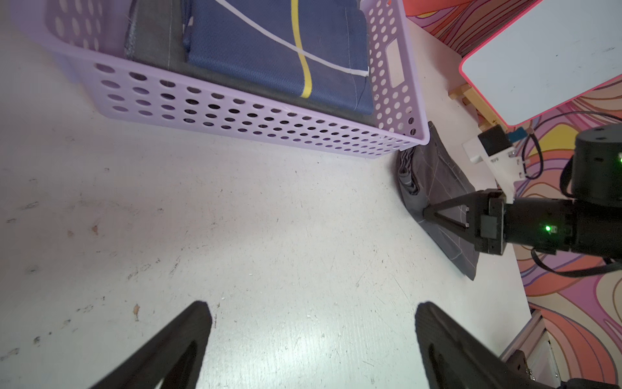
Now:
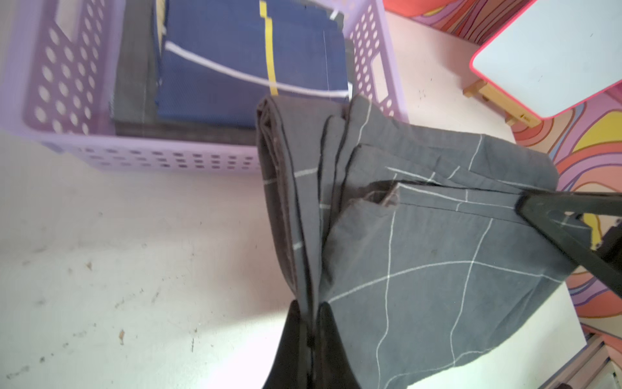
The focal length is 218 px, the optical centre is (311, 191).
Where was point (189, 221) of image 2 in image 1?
[209, 187]
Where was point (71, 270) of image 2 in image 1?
[72, 233]
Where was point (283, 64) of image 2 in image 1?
[309, 33]
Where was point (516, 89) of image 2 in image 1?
[493, 95]
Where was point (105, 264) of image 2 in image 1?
[115, 228]
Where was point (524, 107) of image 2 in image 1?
[496, 114]
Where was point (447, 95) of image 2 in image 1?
[437, 94]
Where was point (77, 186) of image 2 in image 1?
[76, 134]
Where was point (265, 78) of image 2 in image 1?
[292, 43]
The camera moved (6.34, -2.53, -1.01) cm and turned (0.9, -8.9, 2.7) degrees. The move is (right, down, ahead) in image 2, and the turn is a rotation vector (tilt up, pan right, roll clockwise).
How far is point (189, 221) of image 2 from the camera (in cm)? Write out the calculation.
In image 1: (209, 187)
Lens distortion: small
With the camera's turn undone = (209, 187) rotated by (-0.9, 8.9, -2.7) degrees = (248, 194)
Disparity in x = 248 − 189 = 59 px
Pixels from centre = 248 − 311 = -63 px
Depth = (focal length × move right − pixels from centre × move ahead) / disparity = (218 × 6.34 − (-63) × (-1.01)) / 59 = (1382.12 − 63.63) / 59 = 1318.49 / 59 = 22.3 cm
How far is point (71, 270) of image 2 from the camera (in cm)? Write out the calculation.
In image 1: (72, 233)
Lens distortion: small
With the camera's turn undone = (72, 233) rotated by (-0.9, 8.9, -2.7) degrees = (137, 240)
Disparity in x = 137 − 71 = 66 px
Pixels from centre = 137 − 311 = -174 px
Depth = (focal length × move right − pixels from centre × move ahead) / disparity = (218 × 6.34 − (-174) × (-1.01)) / 66 = (1382.12 − 175.74) / 66 = 1206.38 / 66 = 18.3 cm
